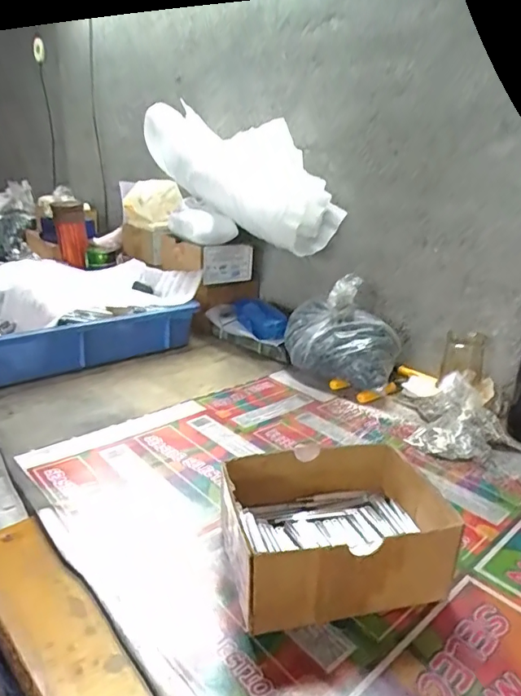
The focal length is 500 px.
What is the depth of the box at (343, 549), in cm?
40.3
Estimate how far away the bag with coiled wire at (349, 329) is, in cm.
75.0
